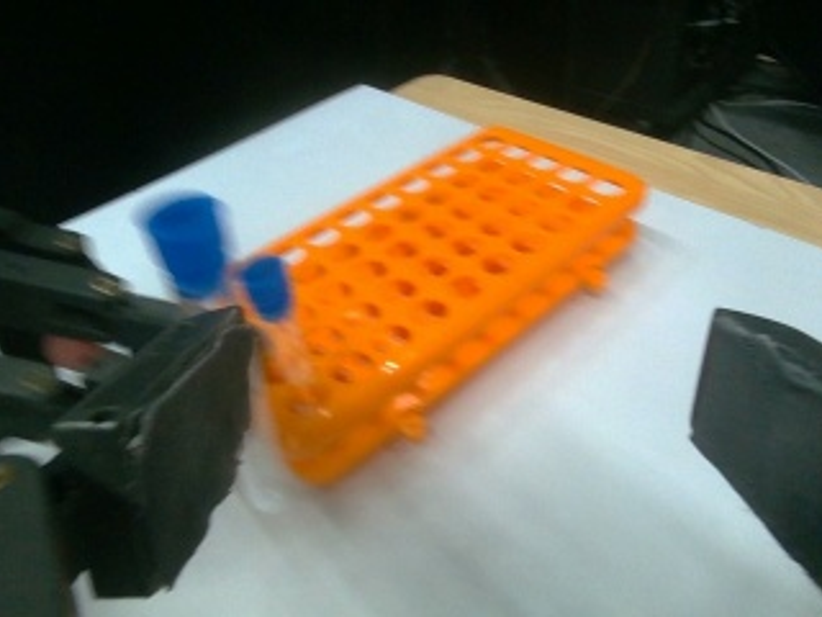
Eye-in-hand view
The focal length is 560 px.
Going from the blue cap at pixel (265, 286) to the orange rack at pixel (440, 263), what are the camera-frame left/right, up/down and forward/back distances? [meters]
right 0.061 m, then up 0.016 m, then forward 0.103 m
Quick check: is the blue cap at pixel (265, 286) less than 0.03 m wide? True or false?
true
